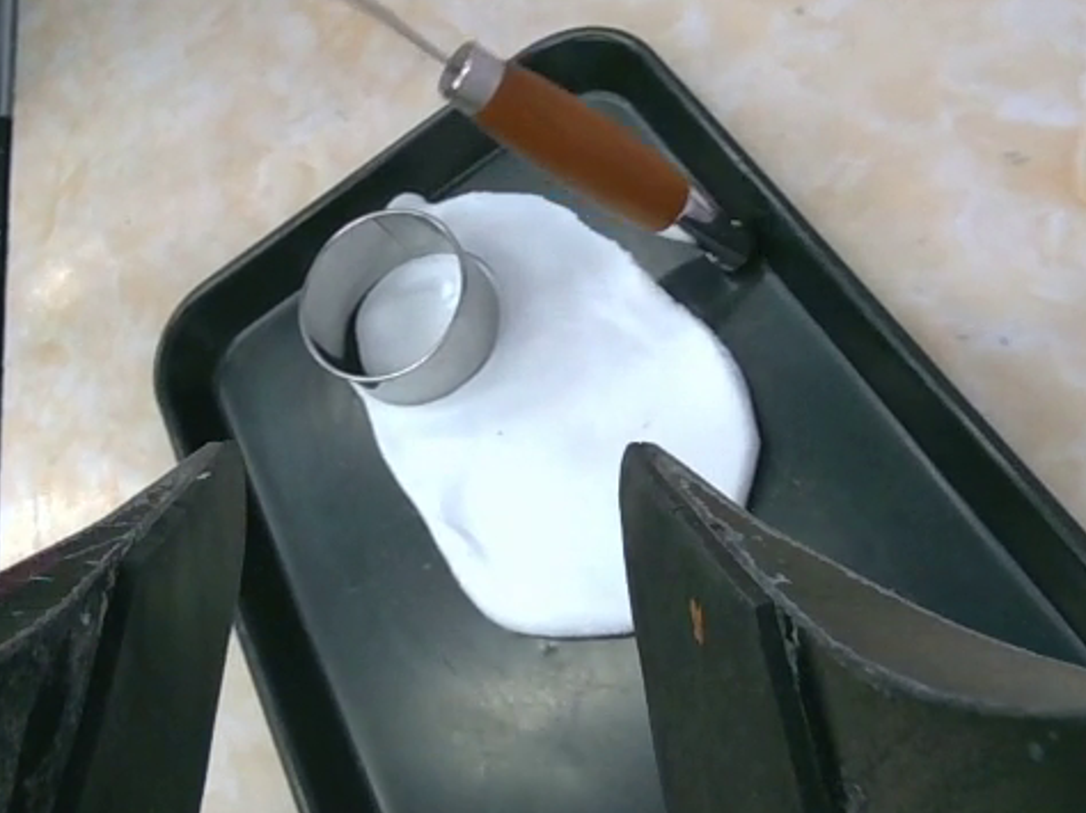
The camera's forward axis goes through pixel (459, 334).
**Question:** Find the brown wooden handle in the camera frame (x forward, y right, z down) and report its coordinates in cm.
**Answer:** (27.7, 2.3, -5.9)

